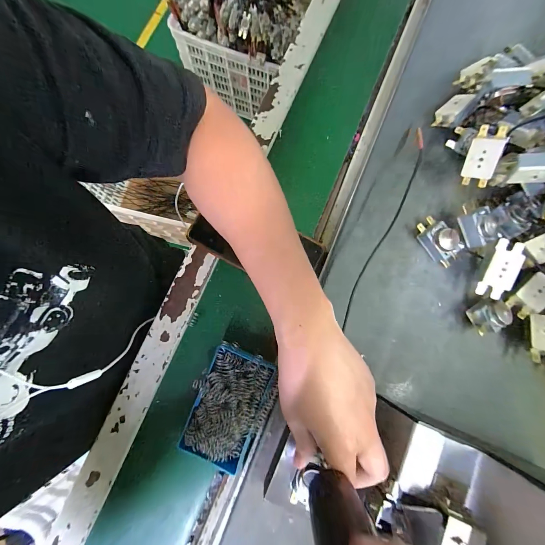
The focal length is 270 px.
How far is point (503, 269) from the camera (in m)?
0.271
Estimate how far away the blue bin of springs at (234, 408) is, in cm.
29.6
